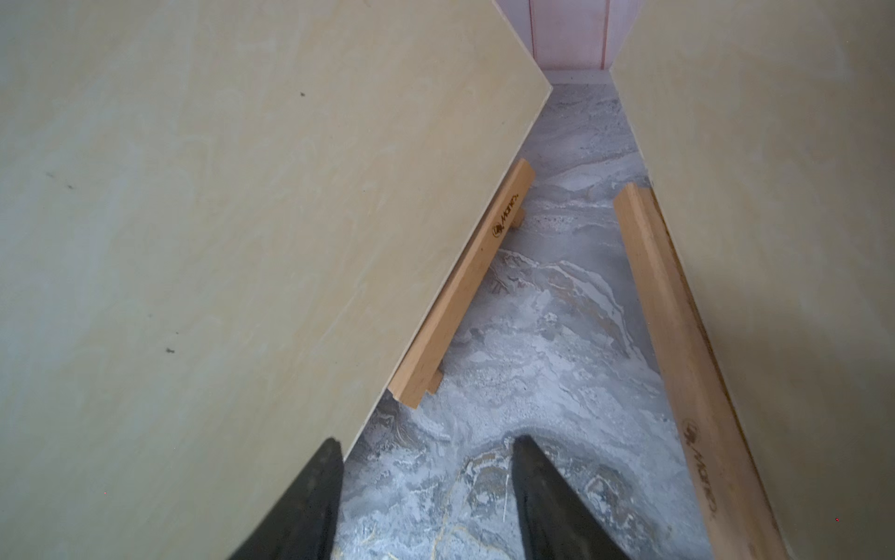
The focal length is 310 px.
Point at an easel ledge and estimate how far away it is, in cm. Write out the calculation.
Pixel: (465, 282)
Opposite edges: (402, 403), (534, 172)
Apparent size = √((534 − 402)² + (403 − 172)²) = 266 px
Real size ≈ 18.8 cm
Distance from the camera = focal length × real size / apparent size = 310 × 18.8 / 266 = 21.9 cm
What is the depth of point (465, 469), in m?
0.233
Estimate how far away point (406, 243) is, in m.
0.212
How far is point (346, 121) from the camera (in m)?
0.178
